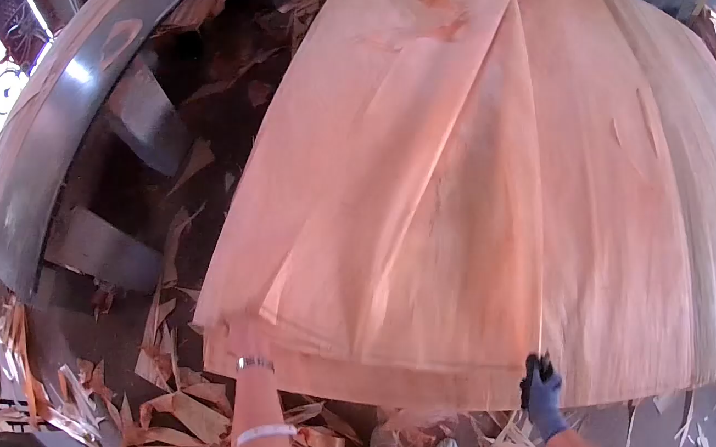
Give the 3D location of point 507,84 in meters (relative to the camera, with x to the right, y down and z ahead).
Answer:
(0.385, -0.380, 0.785)

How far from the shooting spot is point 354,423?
1034mm

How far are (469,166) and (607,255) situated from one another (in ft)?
1.355

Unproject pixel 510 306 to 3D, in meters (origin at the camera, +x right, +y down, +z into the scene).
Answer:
(0.295, 0.163, 0.597)

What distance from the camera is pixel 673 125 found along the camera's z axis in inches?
36.03

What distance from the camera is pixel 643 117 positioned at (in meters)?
0.797

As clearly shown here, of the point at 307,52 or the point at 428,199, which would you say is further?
the point at 307,52

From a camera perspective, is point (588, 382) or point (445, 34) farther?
point (445, 34)

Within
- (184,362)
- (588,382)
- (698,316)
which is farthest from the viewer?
(184,362)

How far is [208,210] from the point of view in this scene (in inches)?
55.13

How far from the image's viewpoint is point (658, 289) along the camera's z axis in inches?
24.90

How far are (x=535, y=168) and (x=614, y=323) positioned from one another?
426mm

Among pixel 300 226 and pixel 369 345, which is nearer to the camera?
pixel 369 345

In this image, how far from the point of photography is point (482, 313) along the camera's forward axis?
60.5 centimetres

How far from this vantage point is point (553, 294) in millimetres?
637

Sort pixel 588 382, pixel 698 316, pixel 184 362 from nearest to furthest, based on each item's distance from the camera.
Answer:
1. pixel 588 382
2. pixel 698 316
3. pixel 184 362

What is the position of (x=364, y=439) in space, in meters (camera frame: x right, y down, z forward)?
(-0.009, 0.760, 1.022)

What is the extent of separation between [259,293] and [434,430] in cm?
84.8

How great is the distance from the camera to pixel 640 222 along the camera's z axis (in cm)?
67.9

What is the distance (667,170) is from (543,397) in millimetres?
894

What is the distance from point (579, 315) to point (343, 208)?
22.80 inches

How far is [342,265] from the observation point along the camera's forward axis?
0.664 metres

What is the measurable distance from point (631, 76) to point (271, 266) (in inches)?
52.94
